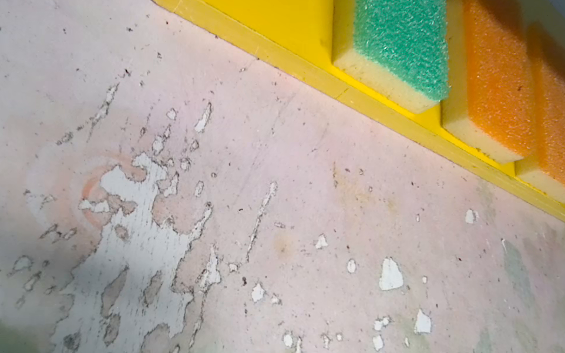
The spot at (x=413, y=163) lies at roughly 281 millimeters from the camera.
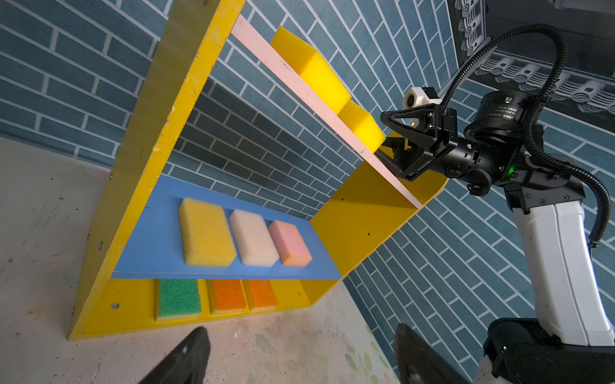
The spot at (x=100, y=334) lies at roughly 300 millimeters from the camera.
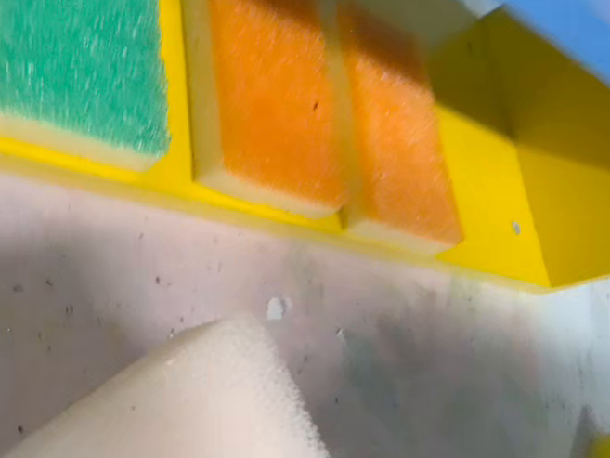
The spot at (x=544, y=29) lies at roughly 176 millimeters from the camera.
